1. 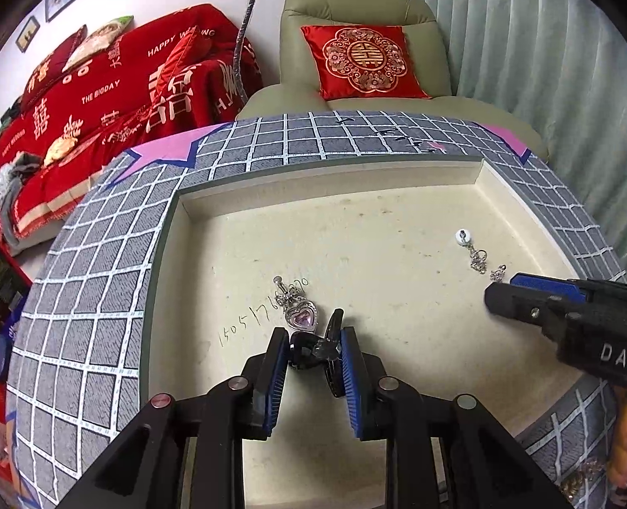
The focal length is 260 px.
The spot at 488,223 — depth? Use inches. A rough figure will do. 8 in
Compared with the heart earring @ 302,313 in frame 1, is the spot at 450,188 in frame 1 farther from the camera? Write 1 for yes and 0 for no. 1
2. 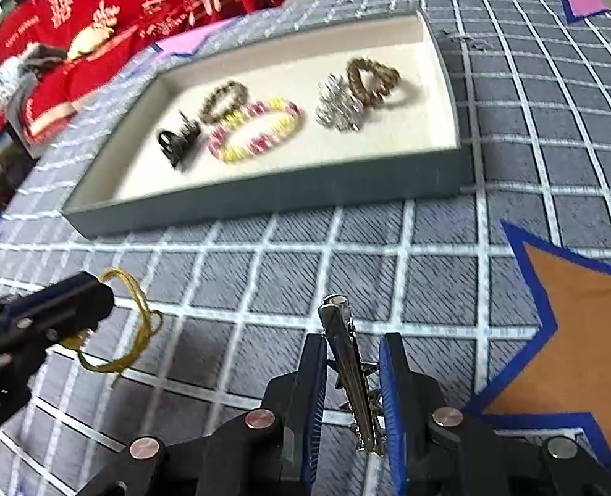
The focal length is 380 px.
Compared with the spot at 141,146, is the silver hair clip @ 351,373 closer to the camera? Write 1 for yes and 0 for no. 1
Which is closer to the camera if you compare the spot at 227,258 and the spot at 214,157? The spot at 227,258
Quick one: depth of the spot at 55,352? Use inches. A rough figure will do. 9 in
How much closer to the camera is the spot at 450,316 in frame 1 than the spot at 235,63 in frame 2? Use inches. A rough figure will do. 9 in
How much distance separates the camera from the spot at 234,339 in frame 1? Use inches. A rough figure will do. 5 in
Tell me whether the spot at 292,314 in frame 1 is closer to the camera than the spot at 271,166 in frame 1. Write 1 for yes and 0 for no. 1
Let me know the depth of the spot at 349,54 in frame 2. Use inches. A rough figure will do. 13 in
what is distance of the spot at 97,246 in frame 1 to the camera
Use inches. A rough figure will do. 8 in
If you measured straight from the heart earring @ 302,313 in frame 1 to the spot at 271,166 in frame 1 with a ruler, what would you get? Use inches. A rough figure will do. 7 in
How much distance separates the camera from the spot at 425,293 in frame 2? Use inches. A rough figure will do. 7 in
